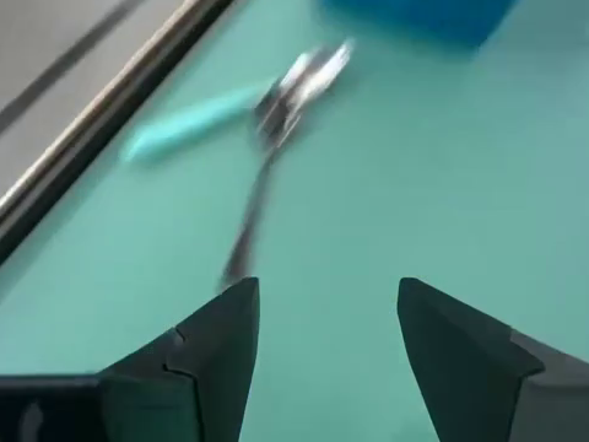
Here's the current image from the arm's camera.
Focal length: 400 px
Quick one: the spot at pixel [88, 402] or the dark-handled spoon at pixel [254, 210], which is farther out from the camera?
Answer:
the dark-handled spoon at pixel [254, 210]
Quick one: the spot at pixel [423, 414] or the teal-handled spoon at pixel [193, 123], which is farther out from the camera?
Answer:
the teal-handled spoon at pixel [193, 123]
Quick one: the spot at pixel [16, 125] or the spot at pixel [85, 269], which is farther out from the camera?
Answer:
the spot at pixel [16, 125]
